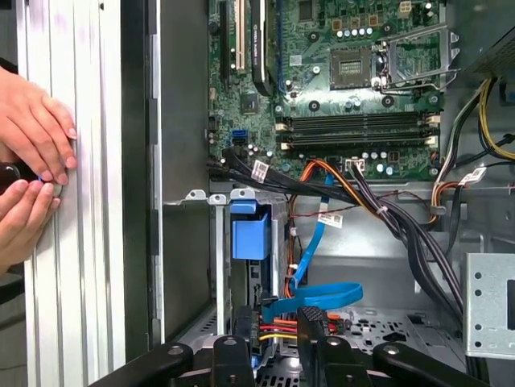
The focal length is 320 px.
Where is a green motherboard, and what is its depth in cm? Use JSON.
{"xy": [326, 85], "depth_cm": 34.4}
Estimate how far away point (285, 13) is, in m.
0.353
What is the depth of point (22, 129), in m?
0.402
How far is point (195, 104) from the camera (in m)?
0.331
